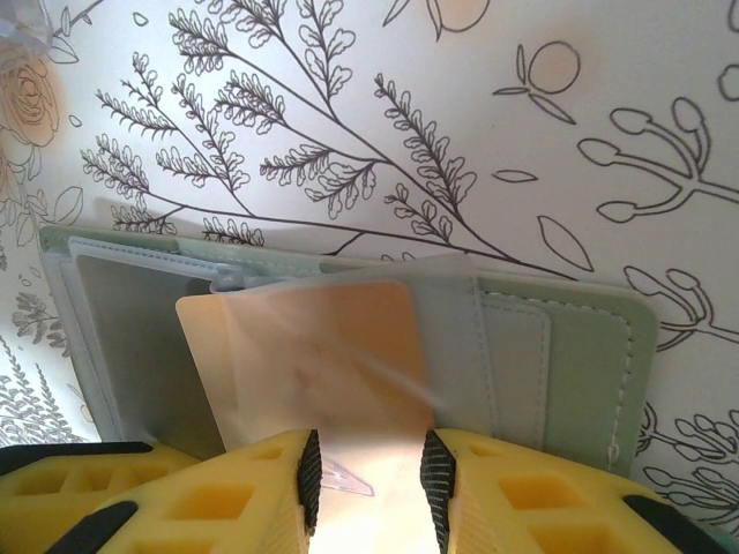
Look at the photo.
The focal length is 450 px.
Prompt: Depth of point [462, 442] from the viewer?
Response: 8.1 cm

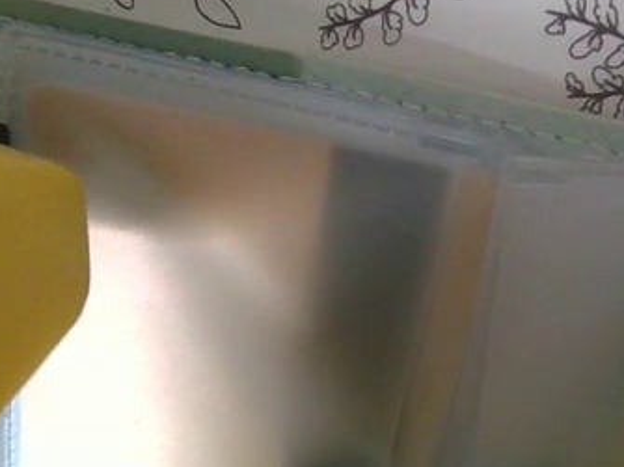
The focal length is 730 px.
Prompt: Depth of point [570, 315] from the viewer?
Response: 7.9 cm

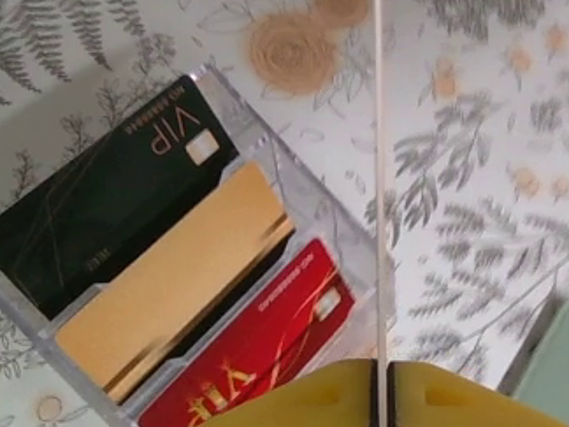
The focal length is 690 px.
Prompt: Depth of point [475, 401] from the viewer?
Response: 7.8 cm

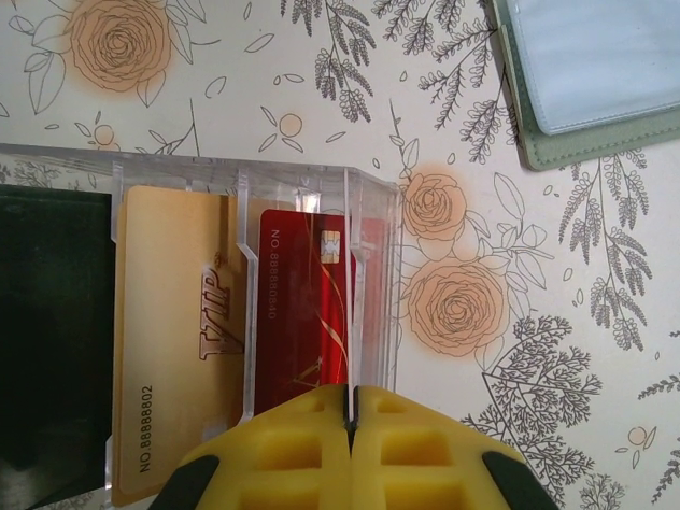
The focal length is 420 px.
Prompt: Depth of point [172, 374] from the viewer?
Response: 11.7 cm

